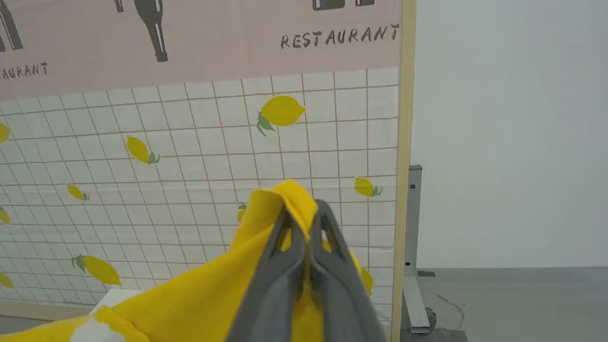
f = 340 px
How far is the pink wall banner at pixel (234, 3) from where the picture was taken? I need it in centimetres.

Close to 49.2 centimetres.

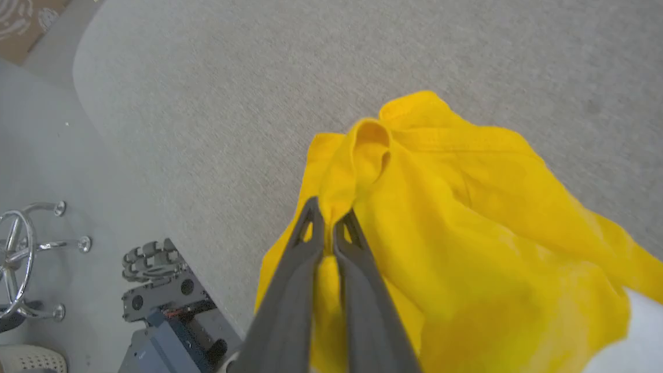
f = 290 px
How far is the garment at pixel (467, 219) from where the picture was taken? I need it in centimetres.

Close to 12.0 centimetres.

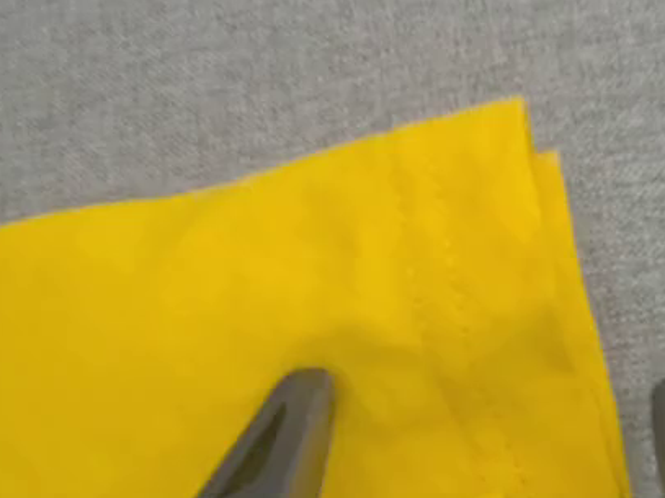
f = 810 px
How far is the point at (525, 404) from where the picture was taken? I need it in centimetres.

Close to 10.3 centimetres.

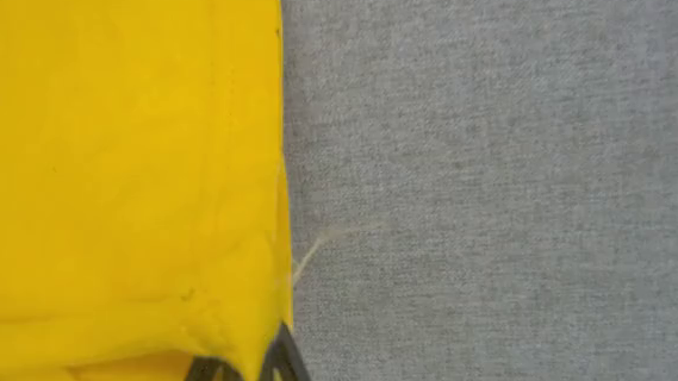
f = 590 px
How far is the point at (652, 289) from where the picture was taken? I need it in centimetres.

Close to 14.6 centimetres.

